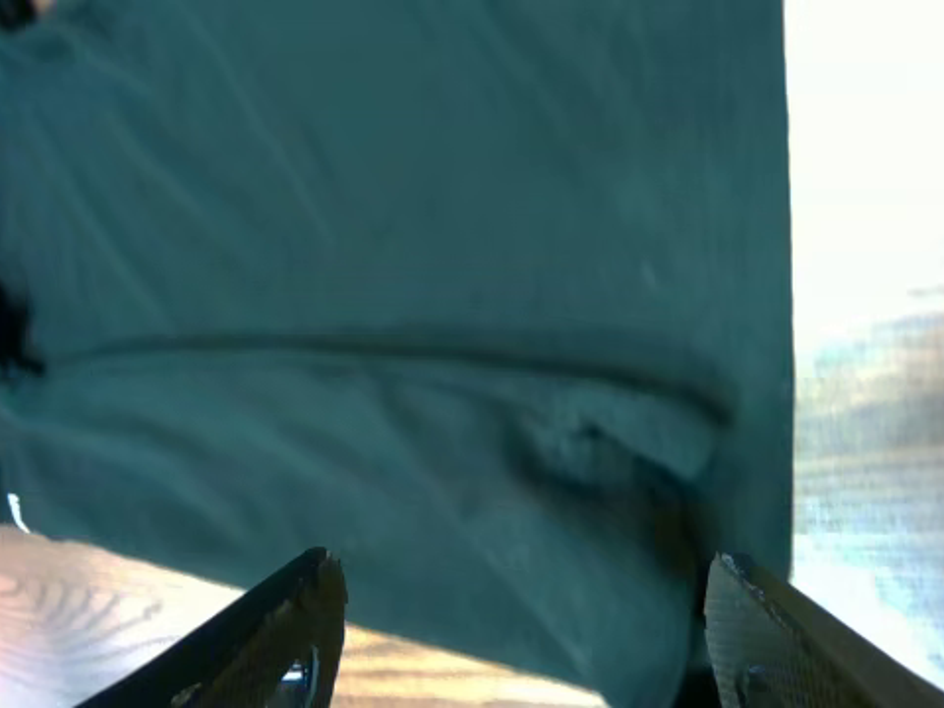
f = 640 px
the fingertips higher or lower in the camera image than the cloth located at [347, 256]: lower
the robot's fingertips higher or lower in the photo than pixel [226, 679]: higher
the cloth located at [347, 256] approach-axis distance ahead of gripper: 170 mm
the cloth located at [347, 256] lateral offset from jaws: 70 mm to the left
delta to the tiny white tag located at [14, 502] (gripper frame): 316 mm to the left, then 176 mm down, then 242 mm forward
